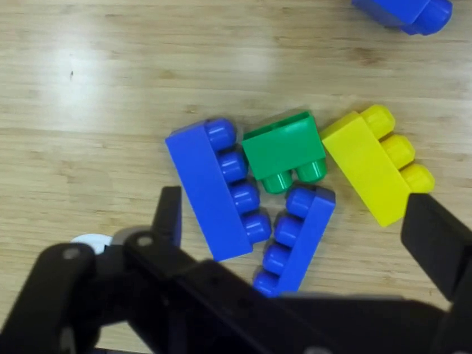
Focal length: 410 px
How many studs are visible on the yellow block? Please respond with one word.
Three
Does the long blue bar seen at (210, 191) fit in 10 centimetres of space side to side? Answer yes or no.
yes
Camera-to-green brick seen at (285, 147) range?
about 34.4 centimetres
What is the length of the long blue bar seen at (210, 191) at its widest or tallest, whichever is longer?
about 12.4 centimetres
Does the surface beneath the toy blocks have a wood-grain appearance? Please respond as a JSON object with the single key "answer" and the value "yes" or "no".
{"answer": "yes"}
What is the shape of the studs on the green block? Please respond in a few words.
Short, rounded cylinders
